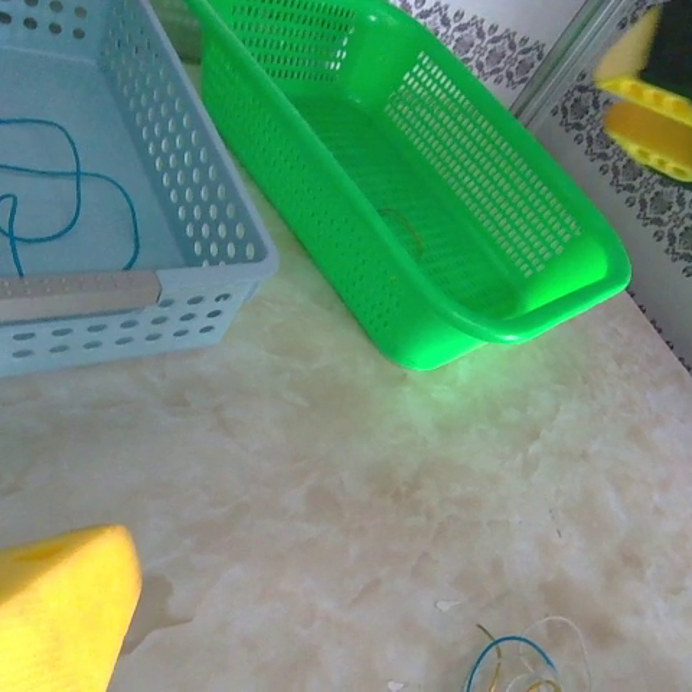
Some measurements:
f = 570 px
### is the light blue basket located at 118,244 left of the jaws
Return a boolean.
true

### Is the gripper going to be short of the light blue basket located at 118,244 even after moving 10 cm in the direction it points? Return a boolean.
true

